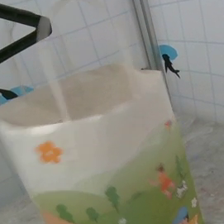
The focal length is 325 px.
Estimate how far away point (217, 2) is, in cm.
65.2
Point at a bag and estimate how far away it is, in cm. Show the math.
Pixel: (104, 177)
Edge pixels: (29, 194), (176, 121)
Size in pixels = √((176 - 29)² + (194 - 121)²) = 164 px
True size ≈ 17.4 cm
Depth = focal length · true size / size in pixels = 325 · 17.4 / 164 = 34.5 cm
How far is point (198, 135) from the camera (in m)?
0.767
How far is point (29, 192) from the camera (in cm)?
33.3
